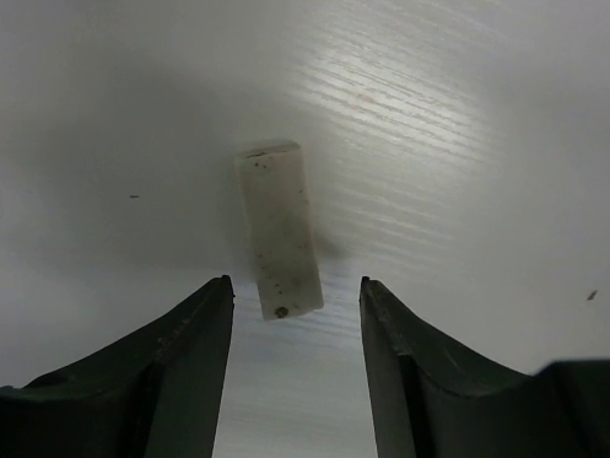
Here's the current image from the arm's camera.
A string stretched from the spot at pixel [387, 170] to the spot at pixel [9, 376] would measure 14.6 centimetres.
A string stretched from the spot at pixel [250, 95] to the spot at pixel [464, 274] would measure 9.6 centimetres.
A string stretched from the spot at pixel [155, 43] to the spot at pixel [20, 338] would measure 10.7 centimetres.
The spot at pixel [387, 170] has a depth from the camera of 15.5 centimetres.
